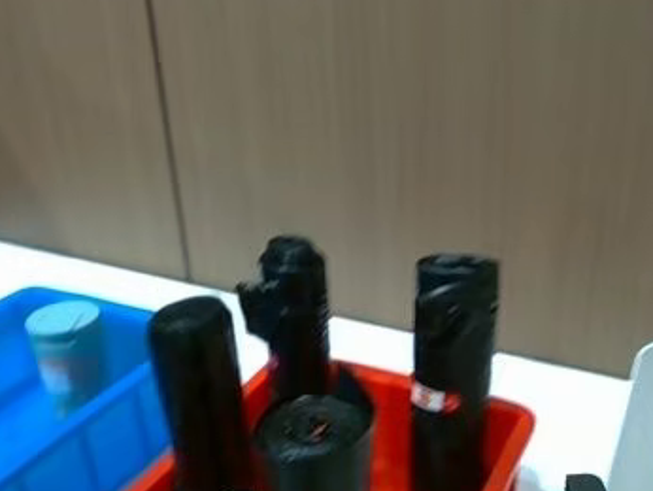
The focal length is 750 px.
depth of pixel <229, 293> About 0.751 m
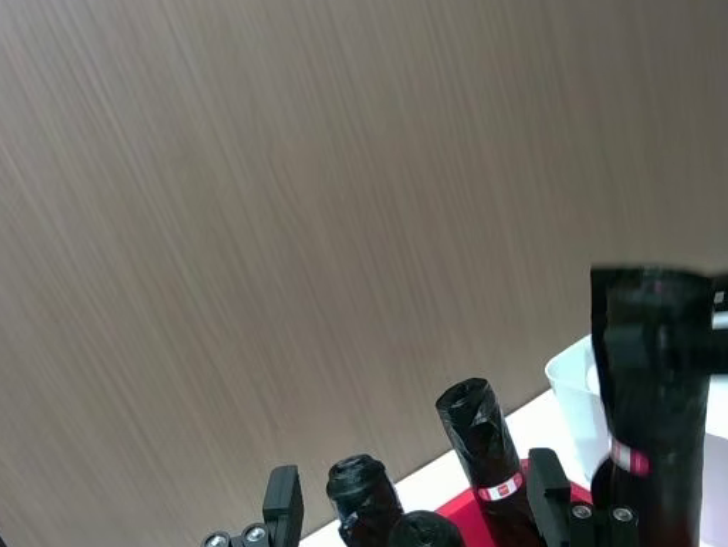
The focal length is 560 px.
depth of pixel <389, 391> About 0.592 m
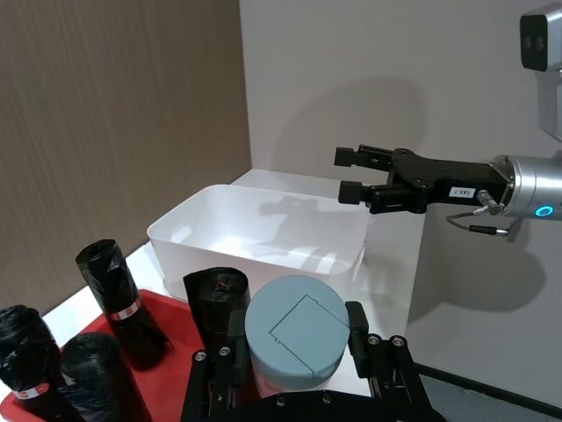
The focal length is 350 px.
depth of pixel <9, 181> About 0.443 m
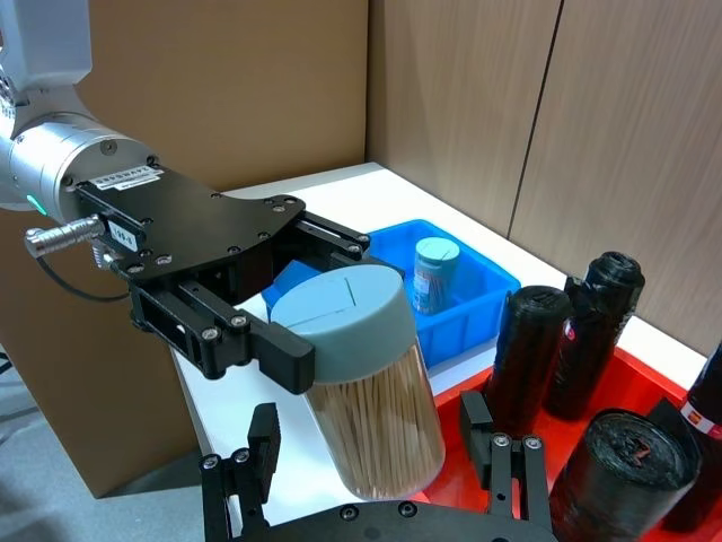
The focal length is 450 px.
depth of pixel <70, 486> About 1.010 m
